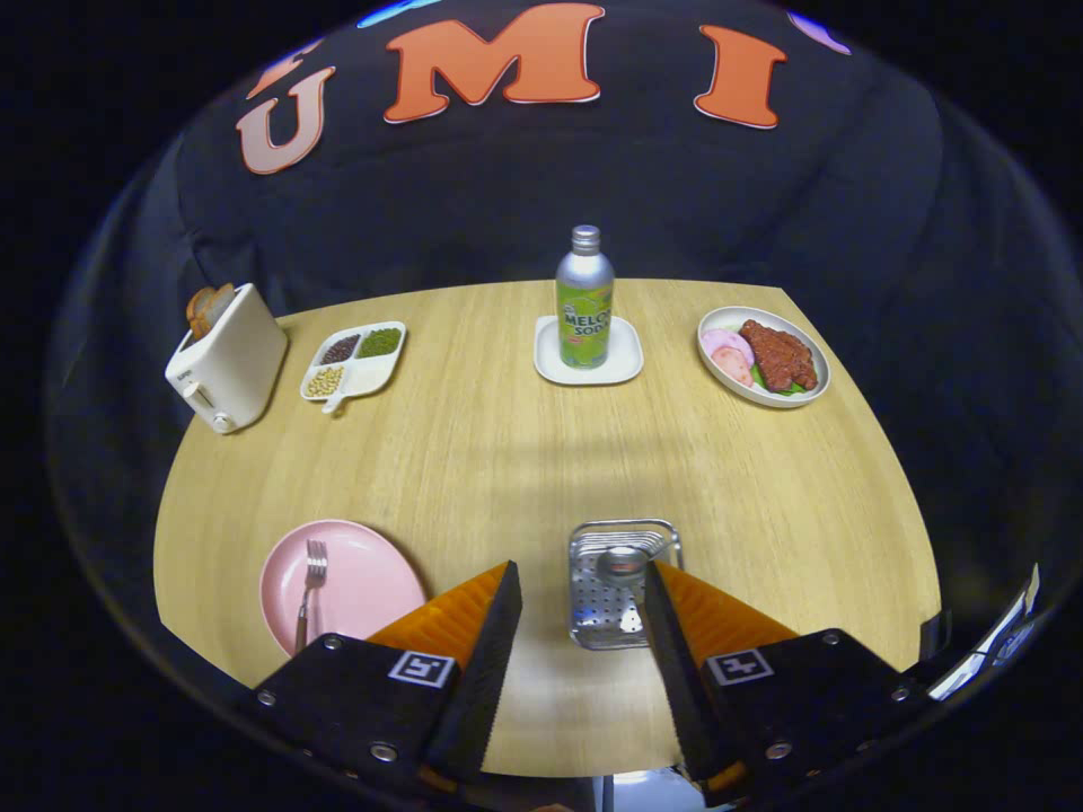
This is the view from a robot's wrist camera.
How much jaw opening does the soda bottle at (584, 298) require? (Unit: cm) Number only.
6
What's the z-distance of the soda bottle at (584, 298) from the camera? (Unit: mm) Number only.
353
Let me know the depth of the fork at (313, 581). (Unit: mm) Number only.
264
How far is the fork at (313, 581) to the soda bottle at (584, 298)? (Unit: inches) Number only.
17
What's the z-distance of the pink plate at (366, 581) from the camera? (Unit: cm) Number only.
28
